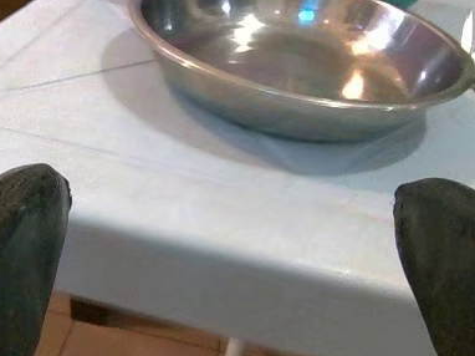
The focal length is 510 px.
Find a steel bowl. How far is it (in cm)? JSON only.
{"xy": [304, 55], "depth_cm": 28.4}
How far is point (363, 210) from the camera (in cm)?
18.5
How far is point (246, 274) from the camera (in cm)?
16.2
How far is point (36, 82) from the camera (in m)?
0.233
